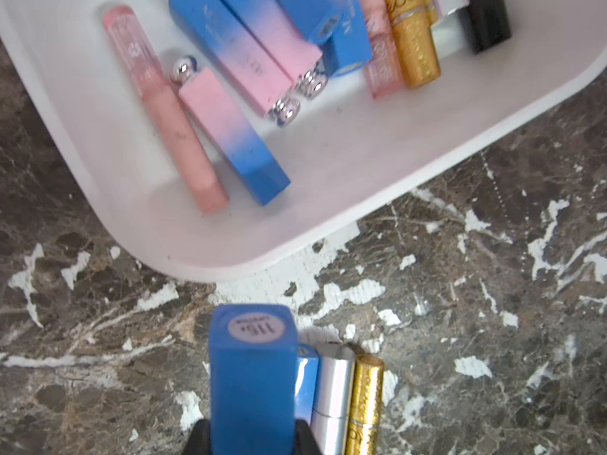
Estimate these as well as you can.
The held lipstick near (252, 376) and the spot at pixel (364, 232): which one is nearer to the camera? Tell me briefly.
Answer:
Should be the held lipstick near (252, 376).
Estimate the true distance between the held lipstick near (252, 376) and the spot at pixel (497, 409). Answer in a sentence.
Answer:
I get 0.246 meters.
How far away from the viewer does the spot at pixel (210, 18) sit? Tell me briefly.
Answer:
About 0.170 meters from the camera.
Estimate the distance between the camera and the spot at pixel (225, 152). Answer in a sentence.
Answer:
It's 0.176 meters away.
